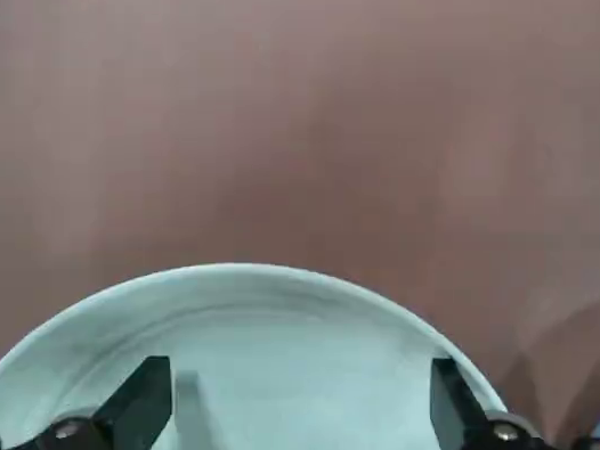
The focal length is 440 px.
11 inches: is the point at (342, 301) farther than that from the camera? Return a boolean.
False
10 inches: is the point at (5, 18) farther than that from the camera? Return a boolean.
False
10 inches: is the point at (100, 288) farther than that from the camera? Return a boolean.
False
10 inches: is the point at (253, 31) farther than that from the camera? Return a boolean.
False
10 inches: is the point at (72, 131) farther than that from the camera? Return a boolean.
False
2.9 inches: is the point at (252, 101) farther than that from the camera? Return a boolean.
True
